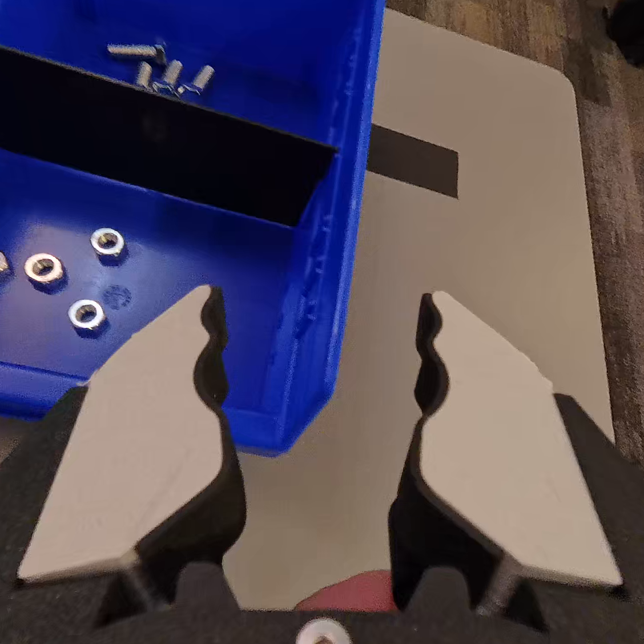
[request] How far away does the point at (620, 375) sit from the point where this was shot?
[reply] 1246mm
[request] Along the viewing direction, how far away is the point at (92, 36)?
[reply] 325mm
[request] How much distance separates the camera from the point at (443, 391)?
[reply] 91mm
[request] Depth to the point at (498, 539), please.
[reply] 63mm
[request] Is the point at (310, 53) farther from the camera than the point at (424, 471)? Yes or no?
[reply] yes
[request] What's the distance from my viewpoint to the point at (466, 366)?
[reply] 96mm
[request] How far would I have to move to get from the point at (498, 539) to the point at (443, 391) in a straight line?
[reply] 32mm
